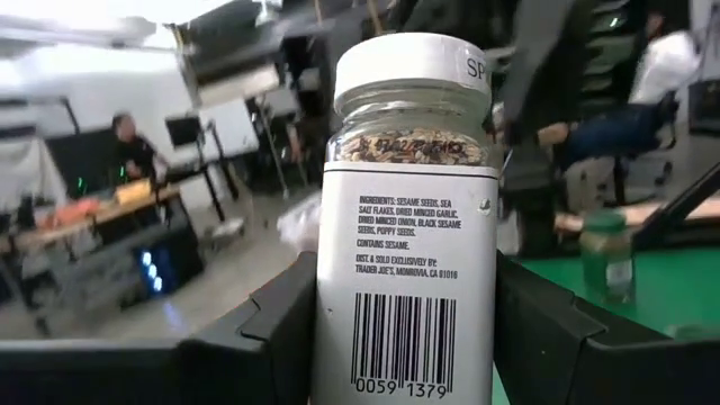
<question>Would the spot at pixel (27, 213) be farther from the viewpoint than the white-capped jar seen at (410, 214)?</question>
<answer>yes</answer>
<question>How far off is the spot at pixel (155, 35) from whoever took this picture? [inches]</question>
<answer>164.9in</answer>
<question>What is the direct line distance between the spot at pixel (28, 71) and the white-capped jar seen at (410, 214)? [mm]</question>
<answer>4791mm</answer>
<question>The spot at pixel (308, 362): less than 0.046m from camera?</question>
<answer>no</answer>
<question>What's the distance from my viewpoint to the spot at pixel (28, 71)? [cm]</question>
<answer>342.2cm</answer>
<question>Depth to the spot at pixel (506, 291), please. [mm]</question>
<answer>82mm</answer>
